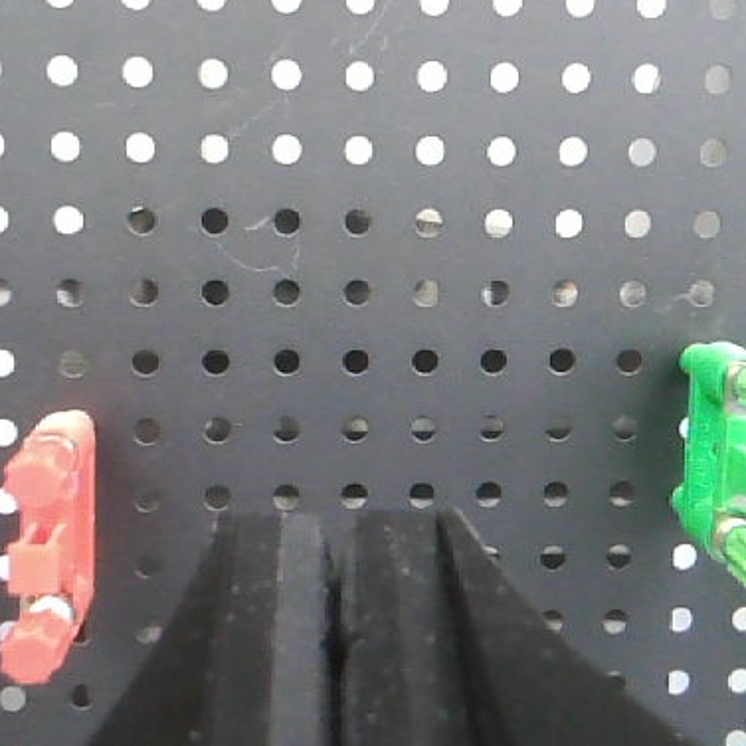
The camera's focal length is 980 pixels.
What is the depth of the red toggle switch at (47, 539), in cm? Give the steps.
Physical size ≈ 5.4 cm
Opposite edges: (47, 416), (47, 679)
Size in pixels = 679 - 416 = 263 px
Distance from the camera = focal length × physical size / size in pixels = 980 × 5.4 / 263 = 20.1 cm
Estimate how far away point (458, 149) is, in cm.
21.8
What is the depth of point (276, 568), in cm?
9.8
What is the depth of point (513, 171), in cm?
21.9
